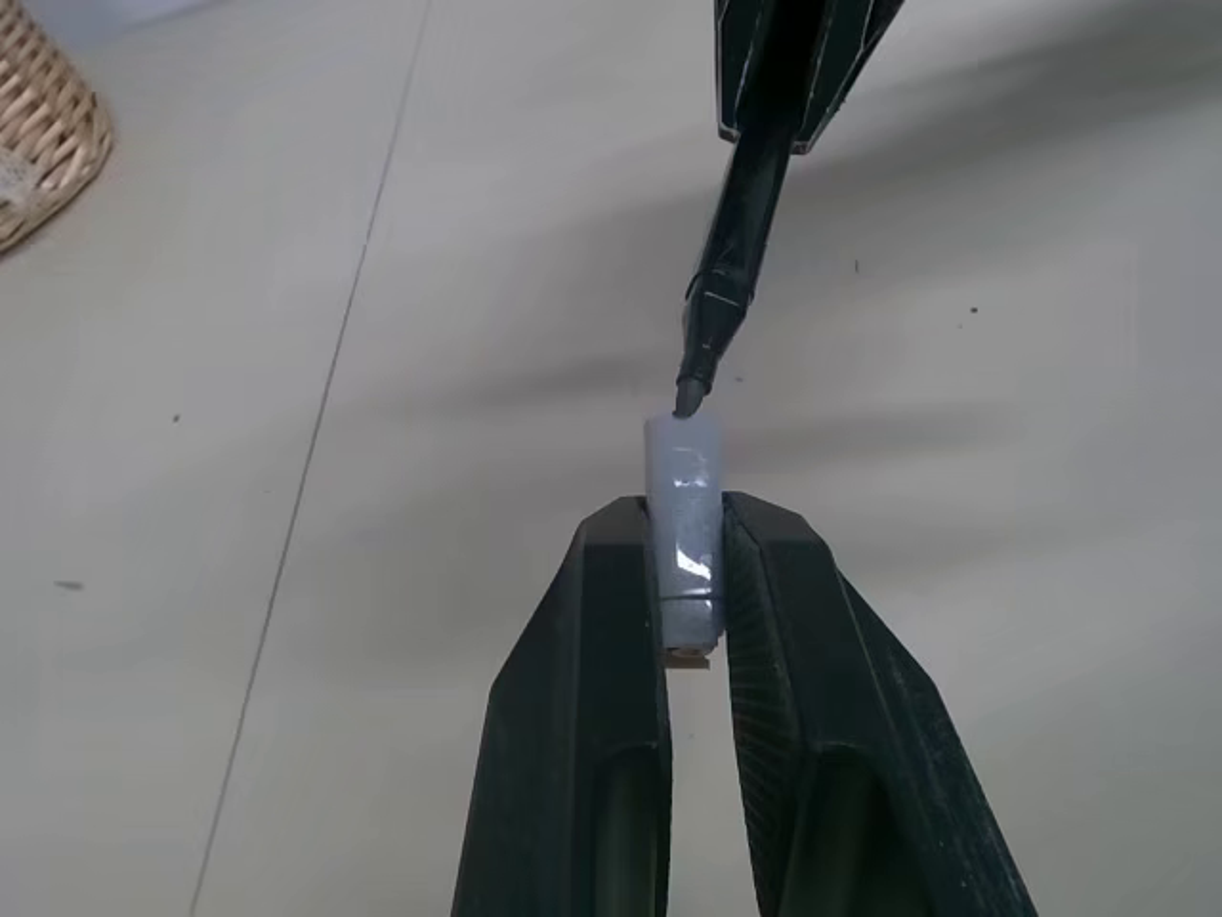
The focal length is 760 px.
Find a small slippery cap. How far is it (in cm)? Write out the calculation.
Pixel: (684, 516)
Edge pixels: (680, 418), (693, 659)
Size in the image = sqrt((693 - 680)^2 + (659 - 418)^2) = 241 px
Actual size ≈ 3.1 cm
Depth = focal length * actual size / size in the image = 760 * 3.1 / 241 = 9.8 cm
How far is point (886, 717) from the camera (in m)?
0.063
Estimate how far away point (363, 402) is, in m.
0.289
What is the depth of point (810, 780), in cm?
6.1
